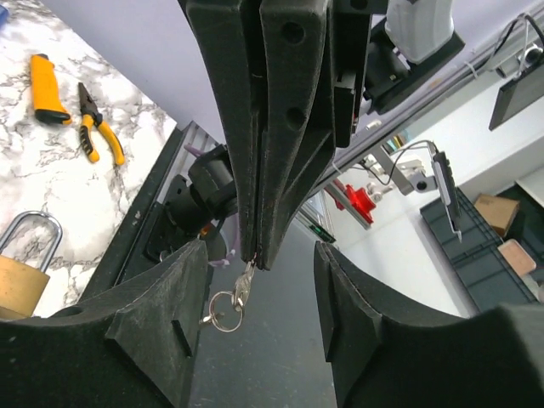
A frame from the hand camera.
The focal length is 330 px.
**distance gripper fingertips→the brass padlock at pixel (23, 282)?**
262 mm

